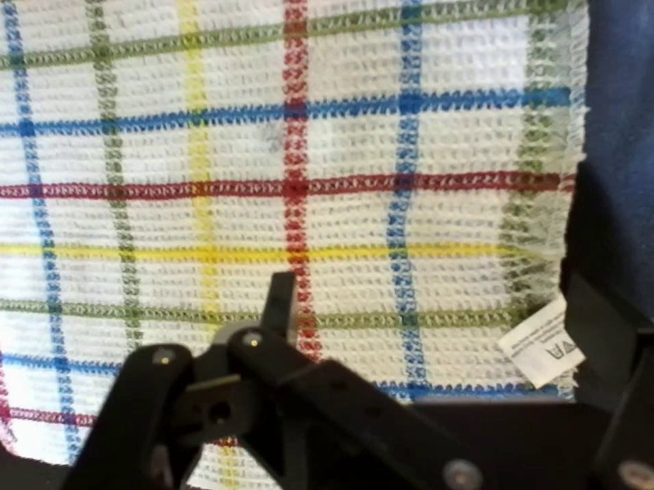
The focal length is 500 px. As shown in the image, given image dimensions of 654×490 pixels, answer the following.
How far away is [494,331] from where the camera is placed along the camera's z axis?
185 millimetres

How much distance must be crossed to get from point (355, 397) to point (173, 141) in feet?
0.512

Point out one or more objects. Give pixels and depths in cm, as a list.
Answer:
- cloth (346,224): 19.4 cm
- white label (543,344): 17.7 cm

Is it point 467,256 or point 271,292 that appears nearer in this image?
point 271,292

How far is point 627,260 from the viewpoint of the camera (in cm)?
17.0

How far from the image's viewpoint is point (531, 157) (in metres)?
0.168

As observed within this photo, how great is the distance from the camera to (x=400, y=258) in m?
0.190

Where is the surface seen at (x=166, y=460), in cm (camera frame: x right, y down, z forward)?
(-2.7, 3.7, 8.6)

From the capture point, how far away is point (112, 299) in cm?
23.4

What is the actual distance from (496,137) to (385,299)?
2.86 inches

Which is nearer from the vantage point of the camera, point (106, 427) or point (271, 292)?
point (106, 427)

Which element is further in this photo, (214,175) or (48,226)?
(48,226)

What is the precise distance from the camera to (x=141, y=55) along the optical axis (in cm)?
20.7

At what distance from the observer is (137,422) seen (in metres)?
0.089

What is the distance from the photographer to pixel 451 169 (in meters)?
0.180

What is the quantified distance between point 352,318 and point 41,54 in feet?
0.575

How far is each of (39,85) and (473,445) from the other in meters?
0.231

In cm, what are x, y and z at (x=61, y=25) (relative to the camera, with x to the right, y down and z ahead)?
(-11.2, -9.3, 21.5)
